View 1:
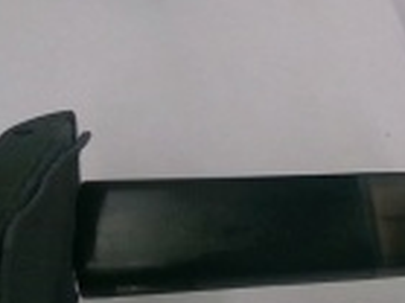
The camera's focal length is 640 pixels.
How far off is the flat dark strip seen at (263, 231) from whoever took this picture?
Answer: around 8.6cm
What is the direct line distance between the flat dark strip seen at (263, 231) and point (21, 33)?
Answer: around 12.2cm
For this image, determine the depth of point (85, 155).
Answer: around 16.5cm
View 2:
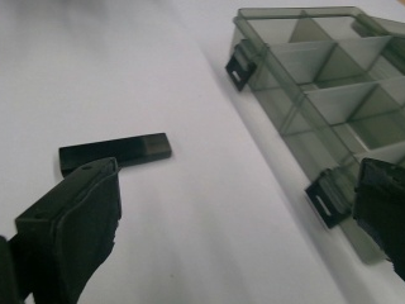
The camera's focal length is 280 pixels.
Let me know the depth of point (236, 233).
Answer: around 14.9cm
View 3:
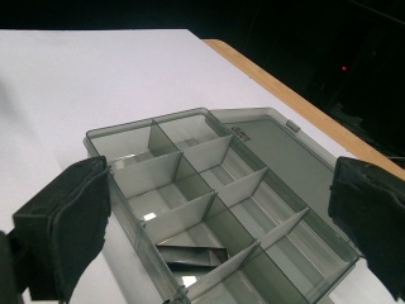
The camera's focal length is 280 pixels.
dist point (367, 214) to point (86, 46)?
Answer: around 45.0cm
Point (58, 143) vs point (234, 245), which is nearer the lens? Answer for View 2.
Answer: point (234, 245)
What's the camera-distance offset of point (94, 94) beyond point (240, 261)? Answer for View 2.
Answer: around 5.5cm
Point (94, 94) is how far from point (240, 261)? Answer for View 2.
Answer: around 14.6cm
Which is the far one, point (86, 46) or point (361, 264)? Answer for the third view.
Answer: point (86, 46)
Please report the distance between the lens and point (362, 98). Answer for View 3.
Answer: around 177.0cm
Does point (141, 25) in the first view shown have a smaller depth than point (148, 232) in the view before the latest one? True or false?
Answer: false
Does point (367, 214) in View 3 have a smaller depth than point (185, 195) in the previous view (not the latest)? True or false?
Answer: true
